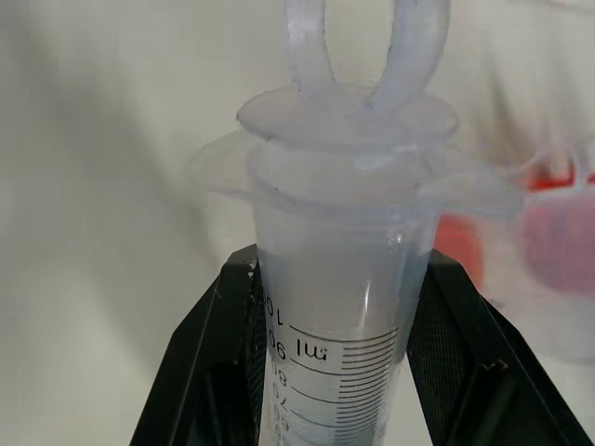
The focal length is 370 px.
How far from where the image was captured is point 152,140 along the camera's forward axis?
5.07 inches

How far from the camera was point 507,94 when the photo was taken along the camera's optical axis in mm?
249

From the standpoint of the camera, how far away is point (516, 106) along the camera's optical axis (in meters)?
0.25

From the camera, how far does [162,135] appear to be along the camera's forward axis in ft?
0.43

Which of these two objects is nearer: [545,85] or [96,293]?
[96,293]

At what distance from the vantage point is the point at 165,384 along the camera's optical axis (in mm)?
60

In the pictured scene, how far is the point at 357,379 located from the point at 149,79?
0.394 feet

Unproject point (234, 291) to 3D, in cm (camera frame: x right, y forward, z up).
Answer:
(-1.3, 7.2, -1.3)

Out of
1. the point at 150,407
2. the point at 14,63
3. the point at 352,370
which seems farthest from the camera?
the point at 14,63

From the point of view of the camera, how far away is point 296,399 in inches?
3.45

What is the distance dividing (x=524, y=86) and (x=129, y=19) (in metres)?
0.26

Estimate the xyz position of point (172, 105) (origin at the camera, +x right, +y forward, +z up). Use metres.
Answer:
(-0.046, 0.133, 0.044)

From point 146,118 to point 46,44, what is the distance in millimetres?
36

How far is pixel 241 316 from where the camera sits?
0.07m

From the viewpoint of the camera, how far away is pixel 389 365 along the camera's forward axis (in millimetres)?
84

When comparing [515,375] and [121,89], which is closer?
[515,375]

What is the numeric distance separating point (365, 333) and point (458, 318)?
1.9 cm

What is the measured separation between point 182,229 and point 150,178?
21 mm

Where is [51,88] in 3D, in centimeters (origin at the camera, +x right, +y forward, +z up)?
(-7.9, 11.5, 4.4)

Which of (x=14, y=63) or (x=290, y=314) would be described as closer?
(x=290, y=314)

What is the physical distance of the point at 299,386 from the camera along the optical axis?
0.278ft

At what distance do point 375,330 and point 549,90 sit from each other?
303mm

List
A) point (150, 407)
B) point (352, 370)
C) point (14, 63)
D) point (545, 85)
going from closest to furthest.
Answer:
point (150, 407)
point (352, 370)
point (14, 63)
point (545, 85)
